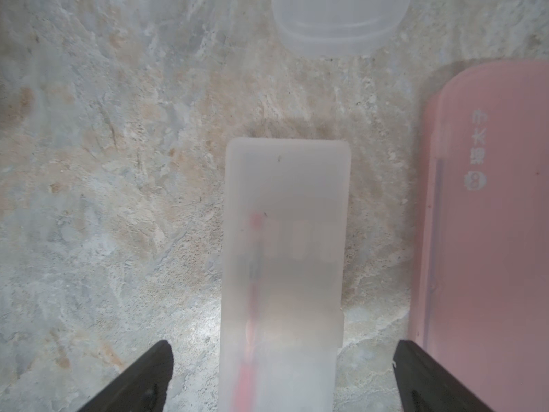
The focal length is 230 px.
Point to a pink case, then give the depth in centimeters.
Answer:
(505,231), 12.2 centimeters

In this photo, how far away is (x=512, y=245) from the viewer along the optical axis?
121 millimetres

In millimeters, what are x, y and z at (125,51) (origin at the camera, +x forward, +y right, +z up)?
(163, -100, 96)

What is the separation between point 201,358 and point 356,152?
168 mm

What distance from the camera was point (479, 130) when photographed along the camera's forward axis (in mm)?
125

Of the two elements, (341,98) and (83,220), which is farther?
(83,220)

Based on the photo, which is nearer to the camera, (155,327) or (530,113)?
(530,113)

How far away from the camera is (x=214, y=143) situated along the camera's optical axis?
0.156 meters

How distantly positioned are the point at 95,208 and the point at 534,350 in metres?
0.290

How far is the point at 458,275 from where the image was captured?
0.125 metres

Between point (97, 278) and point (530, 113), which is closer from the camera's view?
point (530, 113)

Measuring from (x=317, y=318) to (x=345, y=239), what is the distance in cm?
4.9

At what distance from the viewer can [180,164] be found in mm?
160

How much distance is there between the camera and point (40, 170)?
177mm

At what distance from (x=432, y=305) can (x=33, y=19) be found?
31.7 centimetres

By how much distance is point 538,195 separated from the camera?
0.120 meters

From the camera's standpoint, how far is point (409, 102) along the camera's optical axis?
0.135 metres

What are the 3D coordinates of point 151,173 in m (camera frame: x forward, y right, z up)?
(0.164, -0.084, 0.020)
